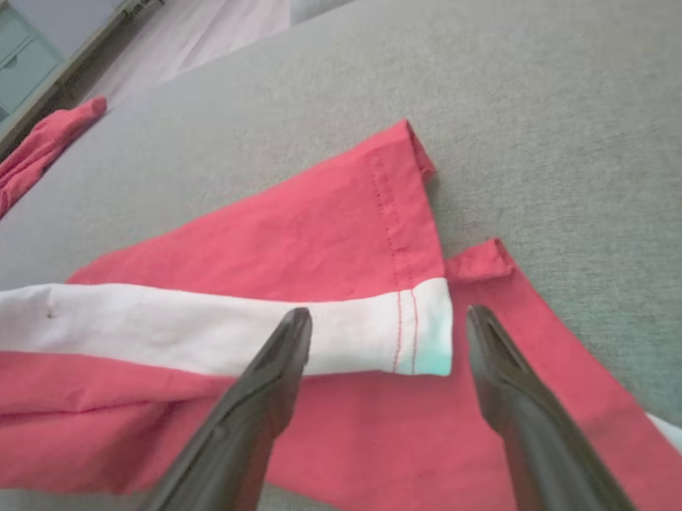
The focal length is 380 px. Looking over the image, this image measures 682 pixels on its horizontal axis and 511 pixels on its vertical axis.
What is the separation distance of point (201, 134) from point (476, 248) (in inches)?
9.85

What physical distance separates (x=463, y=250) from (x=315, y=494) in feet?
0.35

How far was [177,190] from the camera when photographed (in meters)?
0.28

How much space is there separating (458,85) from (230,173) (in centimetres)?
15.0

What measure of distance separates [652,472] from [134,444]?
0.18m

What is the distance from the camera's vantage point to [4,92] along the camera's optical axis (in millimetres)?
1893

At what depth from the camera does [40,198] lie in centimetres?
41.5

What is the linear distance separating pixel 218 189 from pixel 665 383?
249 mm

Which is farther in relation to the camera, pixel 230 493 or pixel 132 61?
pixel 132 61

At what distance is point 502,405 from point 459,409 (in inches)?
2.11

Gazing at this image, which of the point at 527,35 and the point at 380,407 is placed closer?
the point at 380,407

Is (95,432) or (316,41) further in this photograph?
(316,41)

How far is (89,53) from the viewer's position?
8.028 feet

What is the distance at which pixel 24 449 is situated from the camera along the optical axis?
0.16m

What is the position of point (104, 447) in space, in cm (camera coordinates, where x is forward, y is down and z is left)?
(15.6, 7.7, 9.4)

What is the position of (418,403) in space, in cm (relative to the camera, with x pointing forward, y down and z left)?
(13.0, 5.2, -2.7)

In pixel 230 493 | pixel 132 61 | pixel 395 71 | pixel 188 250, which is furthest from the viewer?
pixel 132 61

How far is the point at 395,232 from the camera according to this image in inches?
5.73

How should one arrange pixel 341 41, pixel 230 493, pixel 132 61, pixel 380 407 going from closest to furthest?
1. pixel 230 493
2. pixel 380 407
3. pixel 341 41
4. pixel 132 61

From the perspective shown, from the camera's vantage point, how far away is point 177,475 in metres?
0.06

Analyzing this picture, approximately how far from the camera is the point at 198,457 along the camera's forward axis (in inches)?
2.55

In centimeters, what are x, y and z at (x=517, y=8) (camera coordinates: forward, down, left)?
(23.4, -15.2, -10.8)

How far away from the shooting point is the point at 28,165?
1.543 ft
